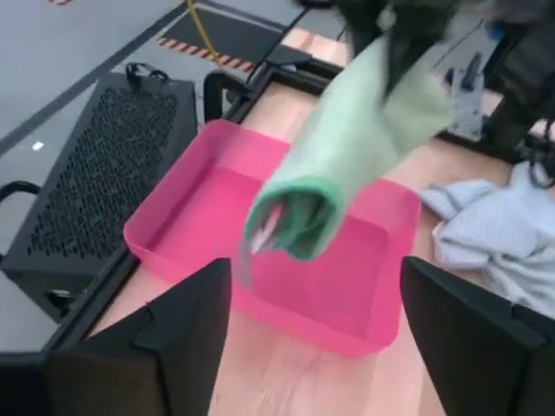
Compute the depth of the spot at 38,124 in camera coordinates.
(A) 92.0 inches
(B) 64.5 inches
B
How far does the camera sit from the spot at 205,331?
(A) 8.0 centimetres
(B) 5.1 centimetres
A
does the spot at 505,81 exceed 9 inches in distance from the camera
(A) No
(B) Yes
B
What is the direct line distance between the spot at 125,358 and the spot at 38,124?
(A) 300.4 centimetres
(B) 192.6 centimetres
B
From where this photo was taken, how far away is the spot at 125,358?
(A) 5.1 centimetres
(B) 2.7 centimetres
A
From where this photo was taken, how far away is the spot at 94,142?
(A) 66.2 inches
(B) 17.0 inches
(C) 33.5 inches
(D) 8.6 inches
C
